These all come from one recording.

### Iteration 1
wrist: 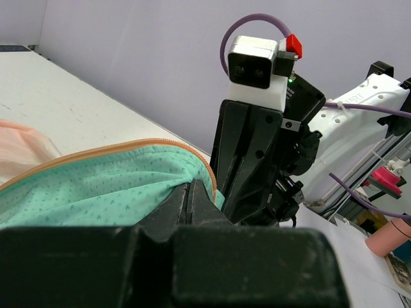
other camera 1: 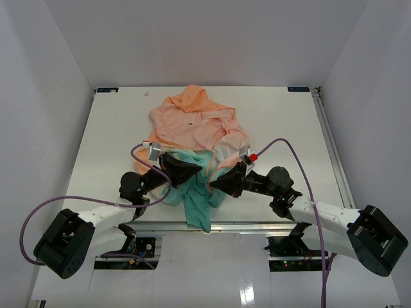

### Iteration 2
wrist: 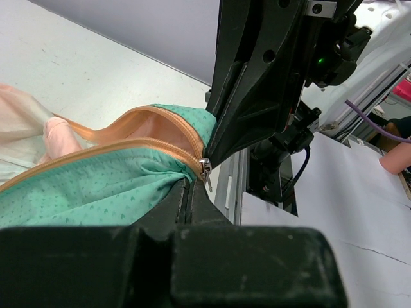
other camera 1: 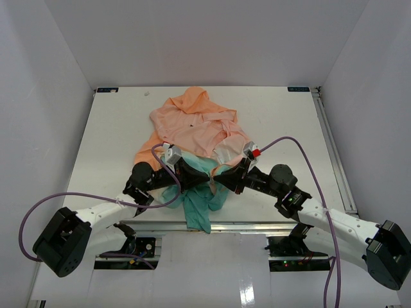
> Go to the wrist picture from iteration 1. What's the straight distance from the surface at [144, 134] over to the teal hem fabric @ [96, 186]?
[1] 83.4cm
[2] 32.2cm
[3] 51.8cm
[3]
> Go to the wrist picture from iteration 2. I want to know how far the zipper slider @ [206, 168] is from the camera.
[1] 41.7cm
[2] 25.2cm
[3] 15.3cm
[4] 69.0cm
[3]

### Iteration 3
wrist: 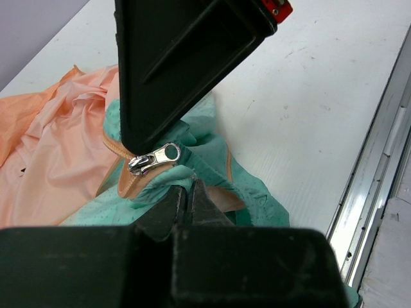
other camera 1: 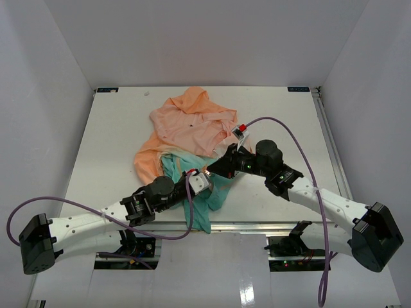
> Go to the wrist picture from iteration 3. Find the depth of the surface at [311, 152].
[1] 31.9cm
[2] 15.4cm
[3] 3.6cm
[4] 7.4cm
[1]
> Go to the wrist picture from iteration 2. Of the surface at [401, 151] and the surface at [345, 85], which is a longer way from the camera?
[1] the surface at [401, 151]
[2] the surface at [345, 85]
[1]
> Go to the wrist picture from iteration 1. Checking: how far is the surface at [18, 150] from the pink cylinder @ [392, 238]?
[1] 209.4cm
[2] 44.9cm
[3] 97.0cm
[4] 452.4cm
[3]
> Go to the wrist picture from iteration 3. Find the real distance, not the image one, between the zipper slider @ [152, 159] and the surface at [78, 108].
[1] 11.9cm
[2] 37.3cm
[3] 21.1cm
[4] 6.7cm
[2]
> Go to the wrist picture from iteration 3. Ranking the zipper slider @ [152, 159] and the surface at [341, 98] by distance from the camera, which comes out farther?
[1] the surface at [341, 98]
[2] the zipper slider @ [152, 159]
[1]
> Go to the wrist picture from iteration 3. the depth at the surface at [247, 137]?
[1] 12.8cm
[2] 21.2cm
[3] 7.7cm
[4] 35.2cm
[4]
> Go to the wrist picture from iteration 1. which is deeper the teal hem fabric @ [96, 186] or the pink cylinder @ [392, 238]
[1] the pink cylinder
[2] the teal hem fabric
[1]
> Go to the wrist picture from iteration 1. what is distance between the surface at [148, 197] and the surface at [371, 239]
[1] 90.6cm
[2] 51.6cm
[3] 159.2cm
[1]
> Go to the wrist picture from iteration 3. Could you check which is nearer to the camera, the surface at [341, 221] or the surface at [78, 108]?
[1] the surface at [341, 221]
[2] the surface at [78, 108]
[1]
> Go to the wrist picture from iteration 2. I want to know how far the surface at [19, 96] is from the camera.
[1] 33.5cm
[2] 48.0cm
[1]
